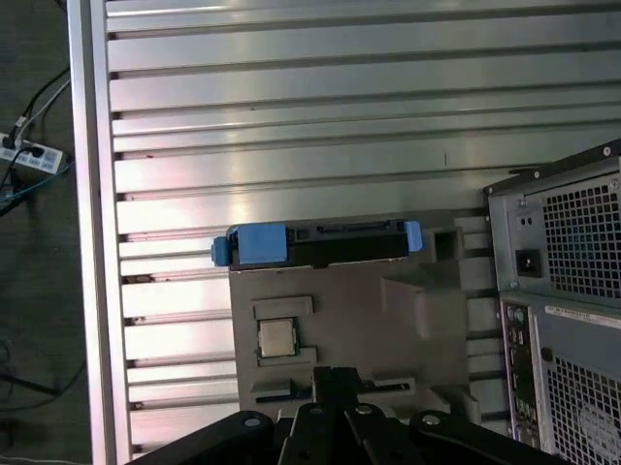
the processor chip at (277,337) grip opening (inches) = 1.3
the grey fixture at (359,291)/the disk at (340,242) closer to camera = disk
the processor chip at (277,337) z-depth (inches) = 13.8
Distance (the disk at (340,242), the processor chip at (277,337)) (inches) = 6.5
